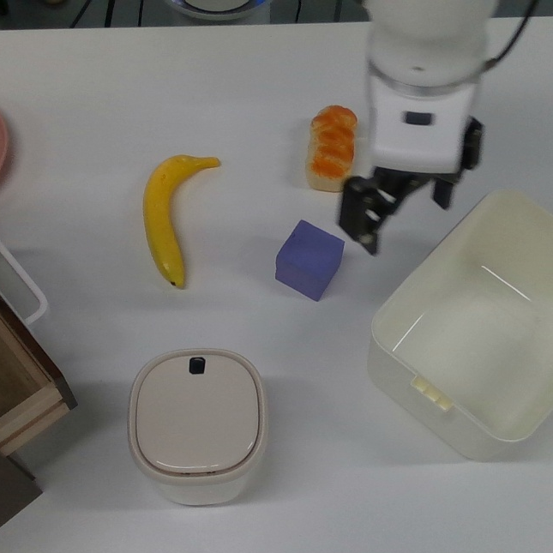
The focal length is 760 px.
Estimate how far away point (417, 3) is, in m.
0.491
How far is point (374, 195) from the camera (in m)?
0.693
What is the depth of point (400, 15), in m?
0.504
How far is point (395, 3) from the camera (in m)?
0.500
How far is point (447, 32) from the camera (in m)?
0.507
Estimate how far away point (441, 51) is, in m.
0.524
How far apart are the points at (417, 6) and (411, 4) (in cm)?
0.3
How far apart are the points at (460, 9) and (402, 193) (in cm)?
20.1
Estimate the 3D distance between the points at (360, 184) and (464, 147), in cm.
12.0
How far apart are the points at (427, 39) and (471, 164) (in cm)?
22.5
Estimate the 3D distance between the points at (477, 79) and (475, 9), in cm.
7.5
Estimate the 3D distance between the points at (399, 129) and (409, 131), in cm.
0.7
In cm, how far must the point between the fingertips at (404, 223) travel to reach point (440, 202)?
4.3
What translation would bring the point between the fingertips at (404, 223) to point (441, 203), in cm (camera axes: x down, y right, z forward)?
-2.0, 3.9, 0.6
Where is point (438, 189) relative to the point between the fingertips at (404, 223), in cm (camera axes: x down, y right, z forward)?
-3.2, 3.3, -0.4
